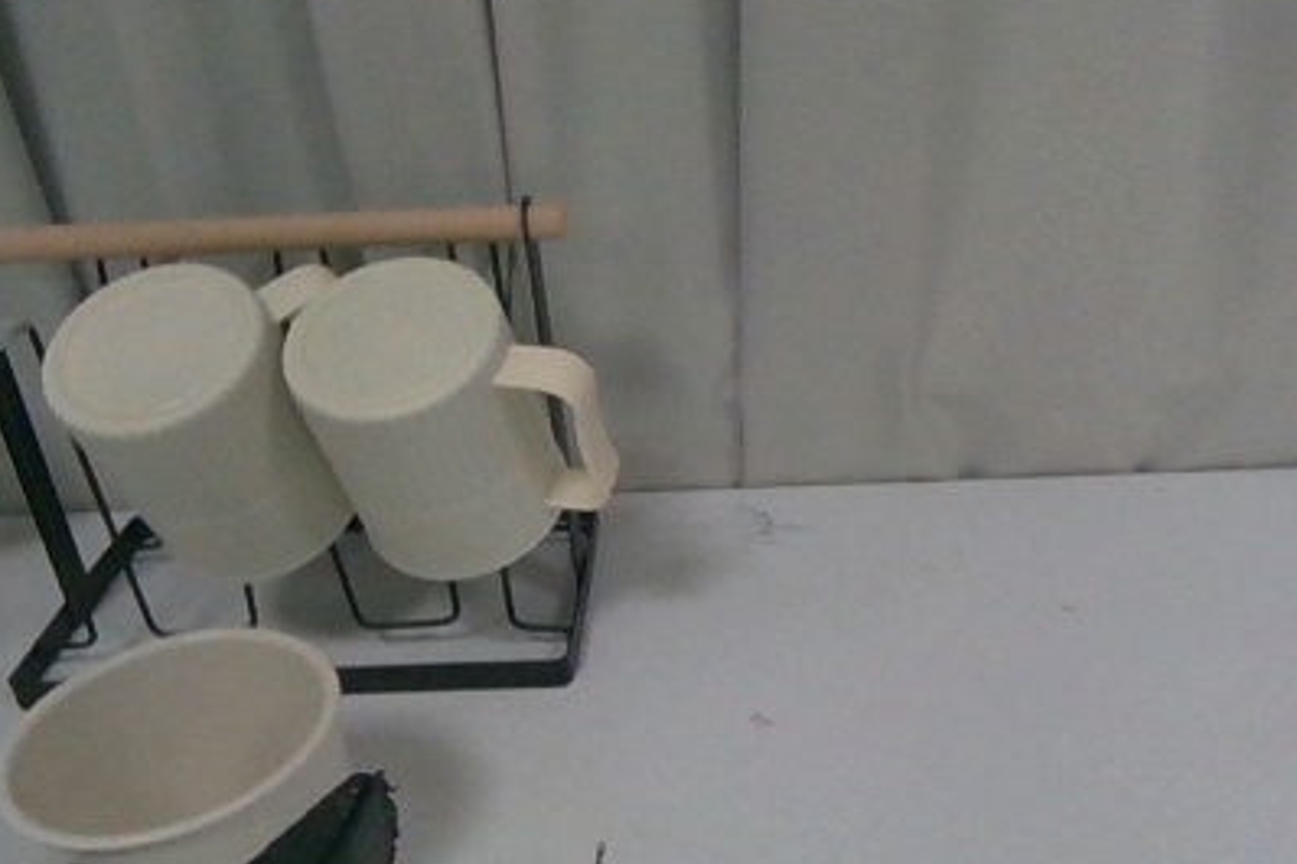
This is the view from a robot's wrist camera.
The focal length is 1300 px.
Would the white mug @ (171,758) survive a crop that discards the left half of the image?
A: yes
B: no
B: no
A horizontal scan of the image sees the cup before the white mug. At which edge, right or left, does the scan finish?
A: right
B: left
B: left
